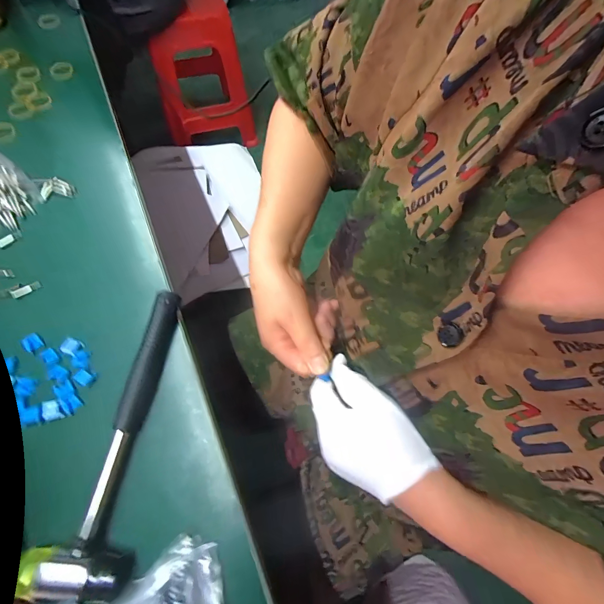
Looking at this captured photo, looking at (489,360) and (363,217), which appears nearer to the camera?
(489,360)

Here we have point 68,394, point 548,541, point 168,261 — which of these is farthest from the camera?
point 168,261

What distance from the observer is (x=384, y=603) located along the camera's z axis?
0.708m

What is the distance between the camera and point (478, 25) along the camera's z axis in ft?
0.486

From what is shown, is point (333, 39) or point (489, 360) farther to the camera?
point (333, 39)

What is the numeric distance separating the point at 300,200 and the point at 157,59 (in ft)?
3.939

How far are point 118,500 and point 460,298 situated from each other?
1.001ft

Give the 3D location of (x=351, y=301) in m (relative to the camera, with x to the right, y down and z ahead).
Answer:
(0.042, -0.001, 0.253)

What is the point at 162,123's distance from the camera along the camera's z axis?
130.4 cm

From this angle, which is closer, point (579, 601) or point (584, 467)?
point (584, 467)

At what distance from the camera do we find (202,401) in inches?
11.27

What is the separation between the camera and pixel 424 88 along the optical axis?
18.7 cm

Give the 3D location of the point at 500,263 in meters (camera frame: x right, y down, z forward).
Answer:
(0.102, -0.020, 0.155)

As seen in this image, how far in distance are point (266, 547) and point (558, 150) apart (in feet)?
2.142

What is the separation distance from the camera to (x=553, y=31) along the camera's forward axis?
0.136 meters

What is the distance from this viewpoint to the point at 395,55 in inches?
8.08

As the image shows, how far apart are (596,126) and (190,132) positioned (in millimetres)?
1504

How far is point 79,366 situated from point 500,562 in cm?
38.5

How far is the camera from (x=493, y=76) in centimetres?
15.8

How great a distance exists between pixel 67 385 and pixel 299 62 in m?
0.380

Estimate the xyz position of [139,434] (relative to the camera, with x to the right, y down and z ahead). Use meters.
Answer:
(-0.142, 0.116, 0.264)

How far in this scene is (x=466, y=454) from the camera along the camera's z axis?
20.9 centimetres

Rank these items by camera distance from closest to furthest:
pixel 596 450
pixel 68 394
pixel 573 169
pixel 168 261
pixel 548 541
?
1. pixel 573 169
2. pixel 596 450
3. pixel 548 541
4. pixel 68 394
5. pixel 168 261
